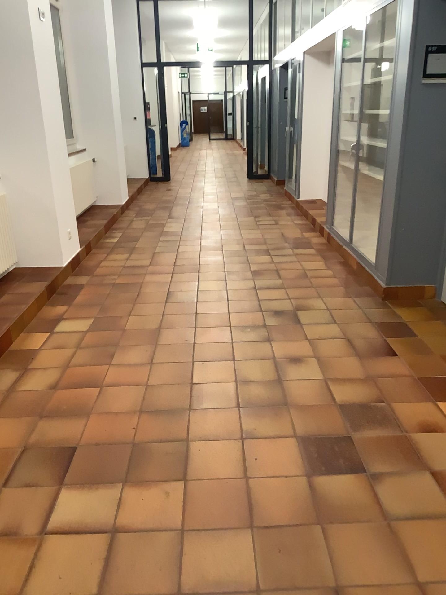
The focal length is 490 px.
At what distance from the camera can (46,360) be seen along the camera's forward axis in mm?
3014

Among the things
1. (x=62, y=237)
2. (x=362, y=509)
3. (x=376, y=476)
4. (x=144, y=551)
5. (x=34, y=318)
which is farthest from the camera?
(x=62, y=237)

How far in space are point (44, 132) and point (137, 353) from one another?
2.23m

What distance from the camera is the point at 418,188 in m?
3.57

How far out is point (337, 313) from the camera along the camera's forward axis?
3574 millimetres

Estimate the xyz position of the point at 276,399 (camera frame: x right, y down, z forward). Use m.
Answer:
(0.28, 0.56, 2.56)

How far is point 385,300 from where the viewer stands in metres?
3.79

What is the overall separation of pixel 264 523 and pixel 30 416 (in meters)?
1.32

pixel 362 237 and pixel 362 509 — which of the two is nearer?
pixel 362 509

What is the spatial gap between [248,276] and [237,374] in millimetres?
1691

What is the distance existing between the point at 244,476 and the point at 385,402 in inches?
35.6

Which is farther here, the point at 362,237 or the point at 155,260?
the point at 155,260

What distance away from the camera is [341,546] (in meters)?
1.68

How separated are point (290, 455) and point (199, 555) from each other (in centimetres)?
62

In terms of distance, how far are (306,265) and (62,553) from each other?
3457mm

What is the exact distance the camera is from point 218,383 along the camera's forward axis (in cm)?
273

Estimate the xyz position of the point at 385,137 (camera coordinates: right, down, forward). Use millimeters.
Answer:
(1225, -1151, 3705)

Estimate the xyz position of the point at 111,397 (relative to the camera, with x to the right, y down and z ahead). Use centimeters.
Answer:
(-58, 56, 261)

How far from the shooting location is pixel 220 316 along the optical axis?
11.8 feet

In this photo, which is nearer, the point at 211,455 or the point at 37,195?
the point at 211,455

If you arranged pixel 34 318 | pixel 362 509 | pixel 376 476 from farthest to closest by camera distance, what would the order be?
pixel 34 318
pixel 376 476
pixel 362 509

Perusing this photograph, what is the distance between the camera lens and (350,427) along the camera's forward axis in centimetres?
231

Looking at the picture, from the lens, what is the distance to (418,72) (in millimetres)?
3354
